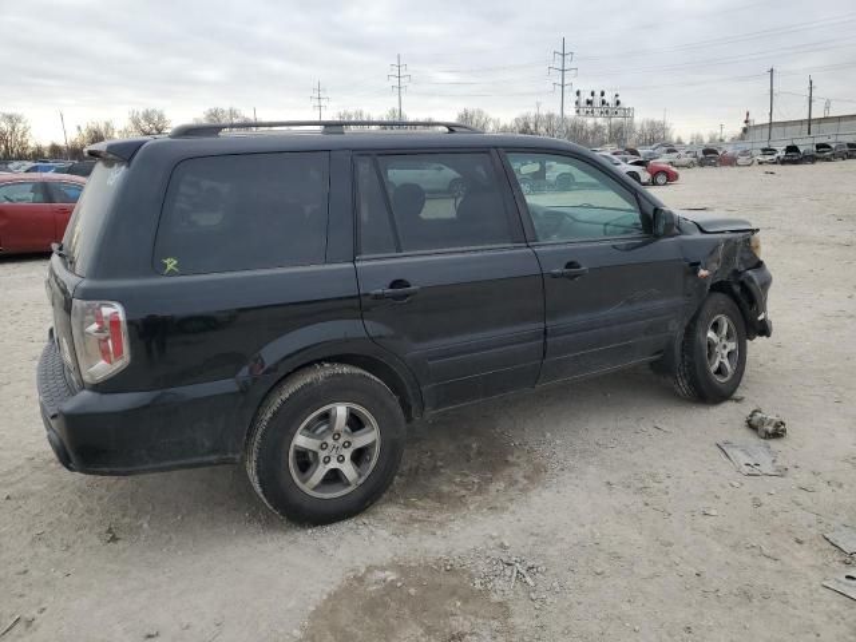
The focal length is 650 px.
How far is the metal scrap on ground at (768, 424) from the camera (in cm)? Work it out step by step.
Opposite edges: (746, 417), (786, 434)
Actual span ≈ 27.6 cm
Span in pixels = √((786 − 746)² + (434 − 417)²) = 43 px
Depth = focal length × actual span ÷ span in pixels = 650 × 27.6 ÷ 43 = 417.2 cm
